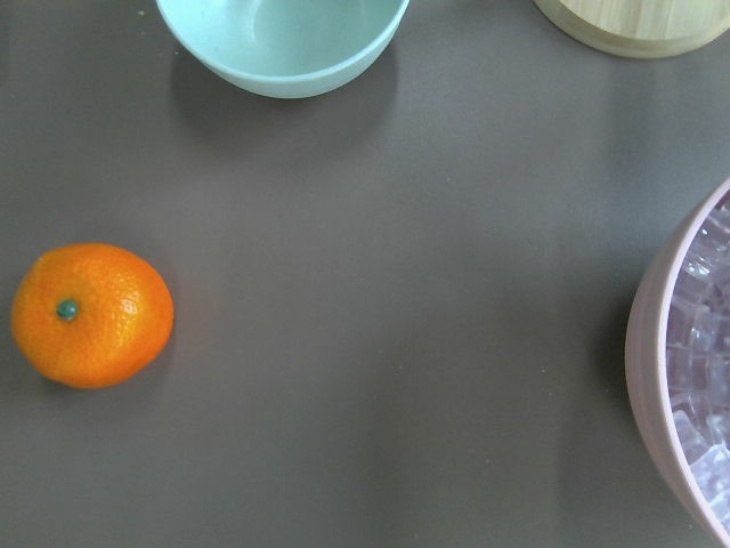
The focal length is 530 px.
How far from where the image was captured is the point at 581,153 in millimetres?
309

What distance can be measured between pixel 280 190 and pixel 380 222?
2.44 inches

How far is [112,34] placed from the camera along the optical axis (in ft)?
1.070

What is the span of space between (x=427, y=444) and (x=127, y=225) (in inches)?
8.33

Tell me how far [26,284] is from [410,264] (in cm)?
19.3

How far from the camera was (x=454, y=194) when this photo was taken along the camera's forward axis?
30.7 centimetres

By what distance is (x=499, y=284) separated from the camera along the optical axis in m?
0.299

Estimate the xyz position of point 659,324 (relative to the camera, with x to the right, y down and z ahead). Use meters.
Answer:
(0.109, 0.020, 0.196)

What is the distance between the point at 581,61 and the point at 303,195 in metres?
0.186

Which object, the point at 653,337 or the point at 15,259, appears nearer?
the point at 653,337

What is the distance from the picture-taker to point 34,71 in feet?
1.060

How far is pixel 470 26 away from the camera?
0.323 m

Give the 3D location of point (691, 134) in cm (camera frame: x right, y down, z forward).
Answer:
(19.2, -8.1, 31.0)

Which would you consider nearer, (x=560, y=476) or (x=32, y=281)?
(x=32, y=281)

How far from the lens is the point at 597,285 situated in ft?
0.976

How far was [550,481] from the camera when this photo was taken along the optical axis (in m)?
0.282

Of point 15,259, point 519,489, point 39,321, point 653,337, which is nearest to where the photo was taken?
point 653,337

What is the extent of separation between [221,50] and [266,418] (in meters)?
0.210

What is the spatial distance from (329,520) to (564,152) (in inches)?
9.67

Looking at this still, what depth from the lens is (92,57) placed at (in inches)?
12.75

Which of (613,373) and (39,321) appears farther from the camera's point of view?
(613,373)

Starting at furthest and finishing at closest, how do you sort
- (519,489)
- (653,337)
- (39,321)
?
1. (519,489)
2. (39,321)
3. (653,337)

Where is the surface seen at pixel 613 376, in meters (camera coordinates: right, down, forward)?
(0.136, 0.057, 0.290)
